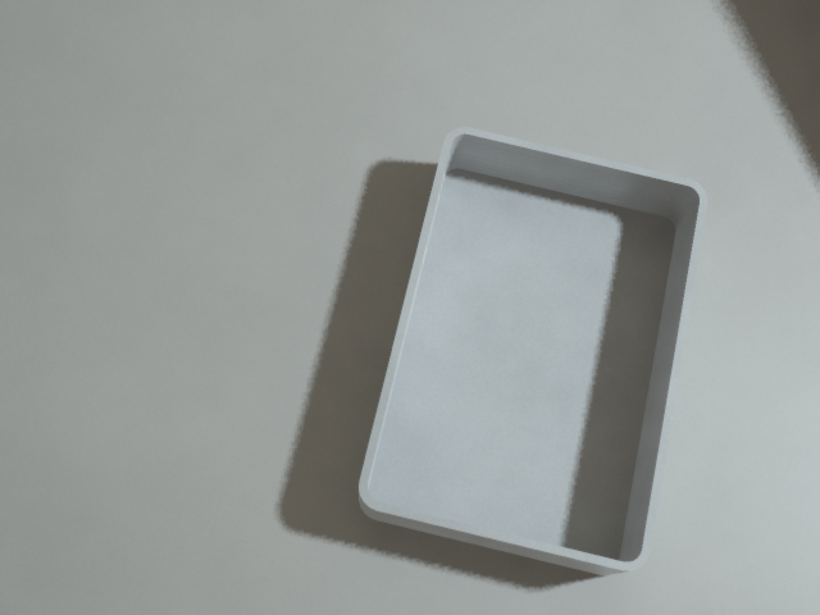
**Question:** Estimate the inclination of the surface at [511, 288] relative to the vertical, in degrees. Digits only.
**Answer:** 90

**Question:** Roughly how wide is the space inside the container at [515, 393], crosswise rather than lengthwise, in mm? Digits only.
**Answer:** 83

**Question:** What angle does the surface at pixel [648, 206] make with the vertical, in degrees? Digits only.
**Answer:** 2

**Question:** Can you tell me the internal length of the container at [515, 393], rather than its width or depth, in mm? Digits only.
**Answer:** 122

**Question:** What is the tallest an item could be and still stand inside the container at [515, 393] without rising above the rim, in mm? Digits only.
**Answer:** 27

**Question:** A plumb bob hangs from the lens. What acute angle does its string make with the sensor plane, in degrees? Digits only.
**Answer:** 73

